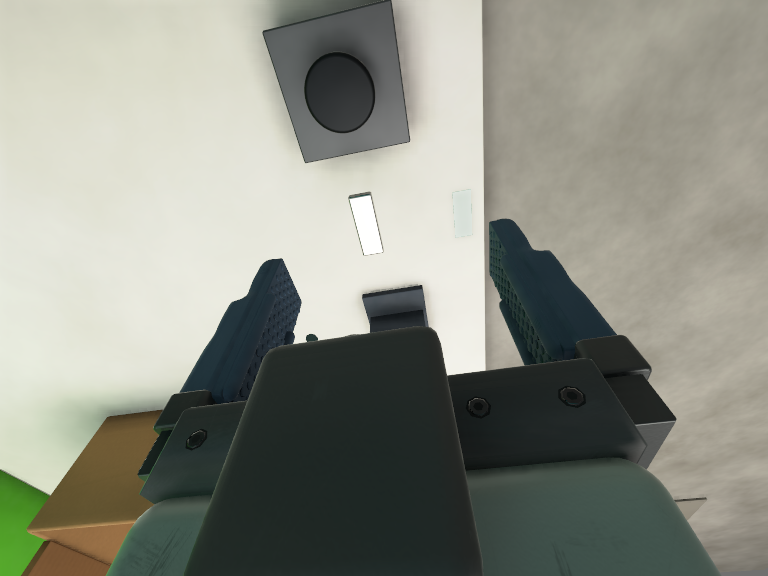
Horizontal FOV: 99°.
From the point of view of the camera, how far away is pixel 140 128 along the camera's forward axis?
393mm

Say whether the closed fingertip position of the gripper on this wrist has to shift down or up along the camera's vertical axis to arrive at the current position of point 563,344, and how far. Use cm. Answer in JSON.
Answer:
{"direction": "down", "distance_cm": 2.6}

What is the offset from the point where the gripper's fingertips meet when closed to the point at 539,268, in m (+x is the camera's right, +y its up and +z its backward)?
(0.050, -0.004, 0.047)

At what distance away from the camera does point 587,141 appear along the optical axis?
0.44 meters

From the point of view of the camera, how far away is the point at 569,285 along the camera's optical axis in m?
0.10

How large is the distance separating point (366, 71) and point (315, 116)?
6.1 cm

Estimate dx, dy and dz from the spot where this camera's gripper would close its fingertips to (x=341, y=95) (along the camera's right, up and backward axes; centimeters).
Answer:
(-4.1, 16.6, -14.7)

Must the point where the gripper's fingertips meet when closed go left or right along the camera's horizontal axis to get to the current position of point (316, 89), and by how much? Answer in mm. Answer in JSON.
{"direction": "left", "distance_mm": 63}

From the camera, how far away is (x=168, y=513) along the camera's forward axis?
0.199 ft

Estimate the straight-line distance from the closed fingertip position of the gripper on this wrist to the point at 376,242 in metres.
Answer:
0.21

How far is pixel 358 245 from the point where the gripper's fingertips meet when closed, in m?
0.34

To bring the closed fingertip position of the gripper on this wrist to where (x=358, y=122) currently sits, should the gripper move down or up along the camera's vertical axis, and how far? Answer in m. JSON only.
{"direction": "up", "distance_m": 0.148}

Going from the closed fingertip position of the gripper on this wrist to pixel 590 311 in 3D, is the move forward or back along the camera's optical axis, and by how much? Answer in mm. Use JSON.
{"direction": "back", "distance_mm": 66}

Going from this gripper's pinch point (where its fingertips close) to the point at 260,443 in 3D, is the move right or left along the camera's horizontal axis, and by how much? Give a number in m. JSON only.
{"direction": "left", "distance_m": 0.018}

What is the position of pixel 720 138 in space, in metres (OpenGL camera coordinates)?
(0.446, 0.198, -0.438)

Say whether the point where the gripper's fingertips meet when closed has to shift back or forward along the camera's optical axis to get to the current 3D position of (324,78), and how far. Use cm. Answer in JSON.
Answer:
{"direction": "forward", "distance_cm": 13.9}

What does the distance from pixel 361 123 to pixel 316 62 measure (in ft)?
0.20

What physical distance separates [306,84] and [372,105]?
0.203ft

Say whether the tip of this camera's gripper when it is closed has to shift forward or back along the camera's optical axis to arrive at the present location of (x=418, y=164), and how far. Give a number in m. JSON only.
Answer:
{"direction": "forward", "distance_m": 0.263}

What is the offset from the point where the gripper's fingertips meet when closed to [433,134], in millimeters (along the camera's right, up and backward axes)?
(58, 174, -242)
